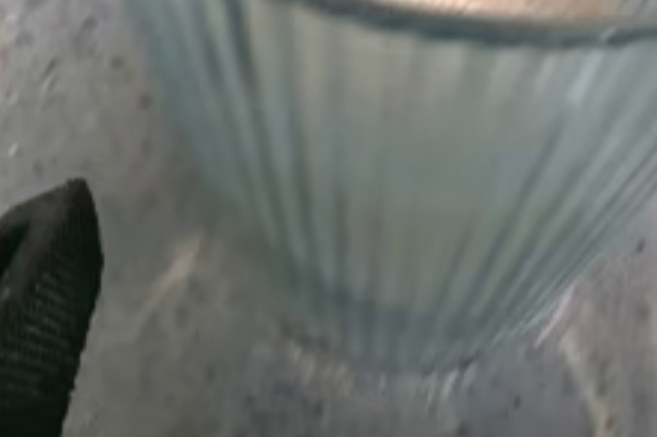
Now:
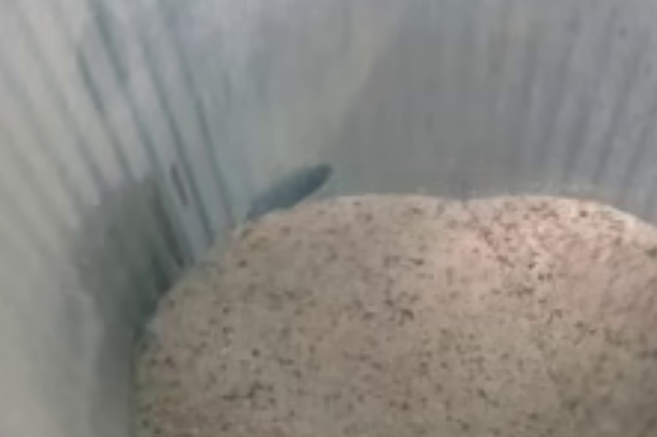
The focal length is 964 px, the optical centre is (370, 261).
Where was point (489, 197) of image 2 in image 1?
out of view
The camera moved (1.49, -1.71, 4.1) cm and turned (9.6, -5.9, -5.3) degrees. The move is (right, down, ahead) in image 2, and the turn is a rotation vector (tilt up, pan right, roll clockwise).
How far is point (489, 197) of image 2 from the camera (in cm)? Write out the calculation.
Match in image 1: out of view, so can't triangulate
Depth by eye ~ 16.6 cm
